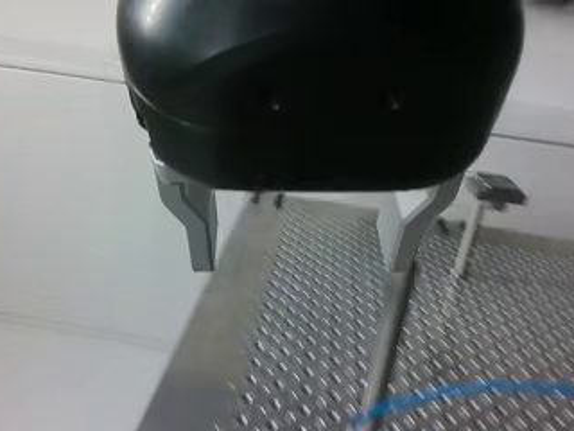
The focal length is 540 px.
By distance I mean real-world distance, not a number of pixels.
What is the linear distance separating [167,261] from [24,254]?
0.380m

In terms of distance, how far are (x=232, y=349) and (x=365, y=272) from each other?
199 mm

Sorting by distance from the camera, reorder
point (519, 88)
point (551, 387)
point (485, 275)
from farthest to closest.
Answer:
point (519, 88) > point (485, 275) > point (551, 387)

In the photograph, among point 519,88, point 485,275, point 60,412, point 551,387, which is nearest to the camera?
point 551,387

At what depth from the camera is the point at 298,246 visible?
1.975 ft

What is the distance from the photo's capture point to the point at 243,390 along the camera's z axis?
37.8 centimetres

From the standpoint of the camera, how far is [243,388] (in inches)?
14.92

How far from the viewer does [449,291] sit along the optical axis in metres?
0.555

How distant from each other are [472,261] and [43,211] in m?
1.044

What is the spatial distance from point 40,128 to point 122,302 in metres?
0.465

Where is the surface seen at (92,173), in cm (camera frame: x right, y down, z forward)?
(-44.9, -9.7, 124.2)

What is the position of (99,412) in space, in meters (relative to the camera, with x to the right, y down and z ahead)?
(-0.415, 0.436, 1.181)

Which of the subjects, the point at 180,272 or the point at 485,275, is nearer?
the point at 485,275

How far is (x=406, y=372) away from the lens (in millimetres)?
423

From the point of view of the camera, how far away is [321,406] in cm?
37.6

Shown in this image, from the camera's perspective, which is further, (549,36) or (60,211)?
(60,211)

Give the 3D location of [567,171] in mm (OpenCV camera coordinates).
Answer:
(559, -87, 1124)

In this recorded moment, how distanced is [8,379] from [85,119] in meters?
0.627

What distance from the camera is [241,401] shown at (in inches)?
14.47

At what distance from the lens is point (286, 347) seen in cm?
43.0

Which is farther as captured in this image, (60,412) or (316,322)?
(60,412)

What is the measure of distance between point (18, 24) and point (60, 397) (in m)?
0.887

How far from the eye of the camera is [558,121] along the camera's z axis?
1.202 m
